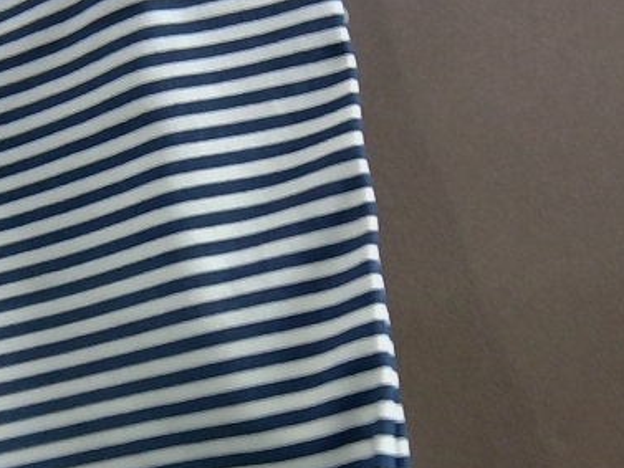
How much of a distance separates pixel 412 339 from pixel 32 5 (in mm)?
124

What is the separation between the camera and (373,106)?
177 mm

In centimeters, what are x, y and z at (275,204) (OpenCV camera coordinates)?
(-0.8, -0.7, 17.4)

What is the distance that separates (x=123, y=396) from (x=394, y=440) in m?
0.062

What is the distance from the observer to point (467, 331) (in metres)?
0.168

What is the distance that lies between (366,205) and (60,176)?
0.075 metres

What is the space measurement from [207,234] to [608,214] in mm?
88

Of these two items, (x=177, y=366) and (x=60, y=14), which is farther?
(x=60, y=14)

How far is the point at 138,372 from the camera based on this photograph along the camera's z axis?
0.171 meters

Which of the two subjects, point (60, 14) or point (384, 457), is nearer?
point (384, 457)

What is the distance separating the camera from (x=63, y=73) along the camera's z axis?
0.187 meters

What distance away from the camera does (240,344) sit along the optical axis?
16.5 centimetres

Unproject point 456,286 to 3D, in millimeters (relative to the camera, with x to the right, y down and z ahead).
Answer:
(32, 12, 169)

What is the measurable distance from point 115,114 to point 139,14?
2.4 cm

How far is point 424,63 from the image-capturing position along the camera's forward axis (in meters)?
0.176

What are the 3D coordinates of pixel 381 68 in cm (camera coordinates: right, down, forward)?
(1.6, -3.8, 17.8)

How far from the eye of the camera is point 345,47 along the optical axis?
0.178 meters

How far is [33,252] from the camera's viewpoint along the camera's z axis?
185mm

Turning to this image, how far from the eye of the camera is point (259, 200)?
174 mm

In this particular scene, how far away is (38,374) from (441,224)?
99 millimetres

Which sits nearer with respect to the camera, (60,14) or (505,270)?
(505,270)
